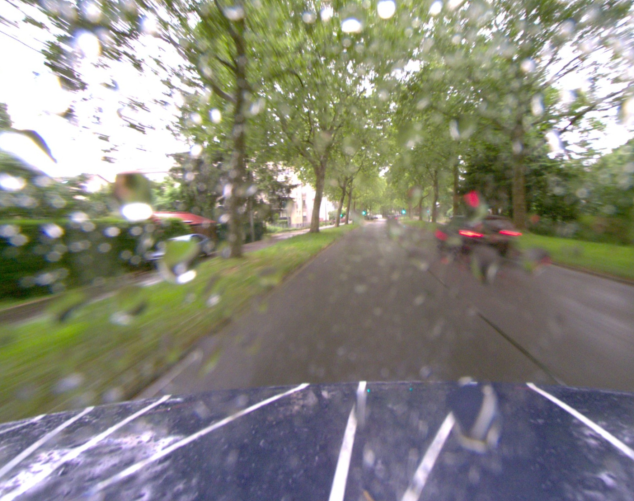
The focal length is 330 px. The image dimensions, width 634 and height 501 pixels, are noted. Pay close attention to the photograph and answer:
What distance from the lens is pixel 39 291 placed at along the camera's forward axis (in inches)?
489

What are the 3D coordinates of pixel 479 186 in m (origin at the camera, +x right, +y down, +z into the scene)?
(17.51, -6.77, 32.19)

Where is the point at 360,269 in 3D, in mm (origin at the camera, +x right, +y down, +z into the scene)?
(1400, 567, 9932)

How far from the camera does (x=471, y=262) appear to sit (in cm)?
881

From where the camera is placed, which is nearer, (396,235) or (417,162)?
(396,235)

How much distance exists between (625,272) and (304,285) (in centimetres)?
766

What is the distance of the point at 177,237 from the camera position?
20.1m

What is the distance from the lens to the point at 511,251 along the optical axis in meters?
7.79

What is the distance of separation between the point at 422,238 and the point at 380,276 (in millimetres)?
13249

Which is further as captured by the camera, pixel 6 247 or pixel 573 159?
pixel 573 159

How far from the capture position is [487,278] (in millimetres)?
7837

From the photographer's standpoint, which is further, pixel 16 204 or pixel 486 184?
pixel 486 184

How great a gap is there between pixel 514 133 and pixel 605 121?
10.0 metres

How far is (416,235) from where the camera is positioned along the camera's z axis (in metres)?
23.9

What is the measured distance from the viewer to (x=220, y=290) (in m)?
7.39

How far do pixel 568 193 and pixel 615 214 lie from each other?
7.49m

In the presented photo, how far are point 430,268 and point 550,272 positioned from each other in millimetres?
3200

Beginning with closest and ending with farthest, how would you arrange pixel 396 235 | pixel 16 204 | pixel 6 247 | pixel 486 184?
pixel 6 247 < pixel 16 204 < pixel 396 235 < pixel 486 184

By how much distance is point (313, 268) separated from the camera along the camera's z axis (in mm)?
10801

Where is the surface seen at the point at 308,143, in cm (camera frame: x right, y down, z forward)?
(-50, -820, 2468)

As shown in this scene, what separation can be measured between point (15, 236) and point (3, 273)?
3.69 ft

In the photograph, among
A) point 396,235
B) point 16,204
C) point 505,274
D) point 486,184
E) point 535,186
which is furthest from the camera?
point 486,184

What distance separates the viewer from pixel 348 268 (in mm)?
10594
